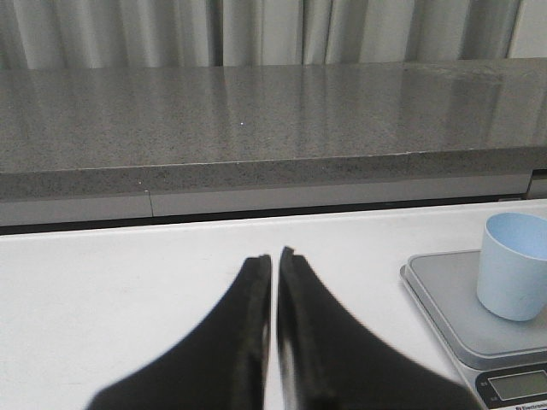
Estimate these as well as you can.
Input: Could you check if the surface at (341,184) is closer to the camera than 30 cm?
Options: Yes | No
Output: No
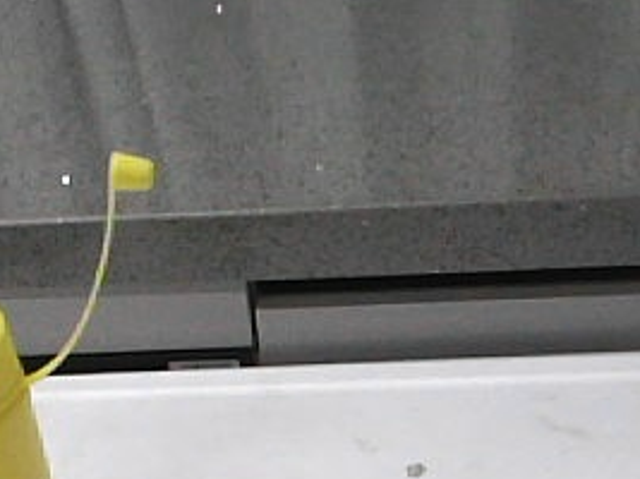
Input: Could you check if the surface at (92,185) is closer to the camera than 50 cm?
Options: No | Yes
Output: No
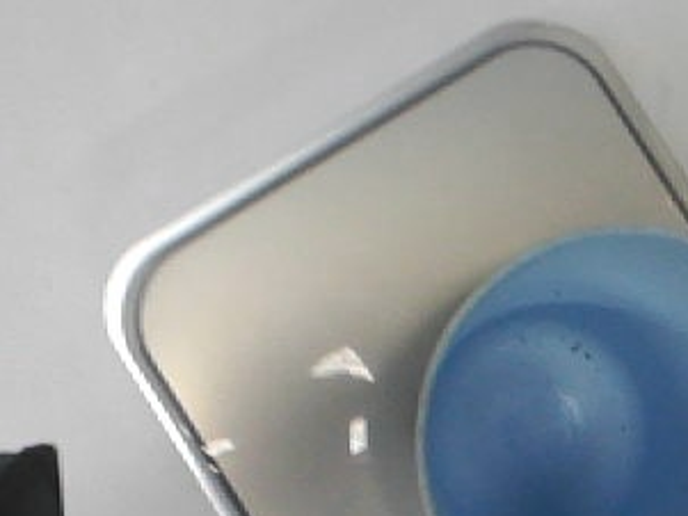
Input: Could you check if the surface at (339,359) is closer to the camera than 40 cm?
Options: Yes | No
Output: Yes
